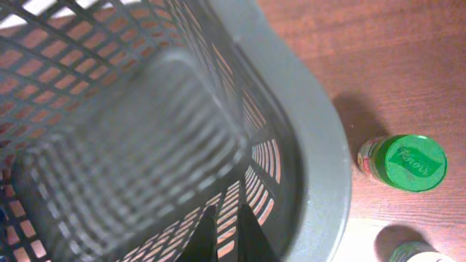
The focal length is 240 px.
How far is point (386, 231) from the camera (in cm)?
34.3
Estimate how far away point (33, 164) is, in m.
0.388
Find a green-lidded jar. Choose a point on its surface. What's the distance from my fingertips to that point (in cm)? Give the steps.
Where the fingertips would meet: pixel (230, 217), depth ≈ 9.5 cm
Green-lidded jar: pixel (402, 160), depth ≈ 26.8 cm
Ahead = object depth - fingertip depth = 26.8 - 9.5 = 17.3 cm
Right of the fingertips ≈ 19.6 cm
Down from the fingertips ≈ 0.0 cm
Distance = sqrt(ahead^2 + right^2 + down^2) = sqrt(17.3^2 + 19.6^2 + 0.0^2) = 26.1 cm
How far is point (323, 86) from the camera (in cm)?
36.7
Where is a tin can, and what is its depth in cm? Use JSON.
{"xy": [413, 251], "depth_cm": 31.5}
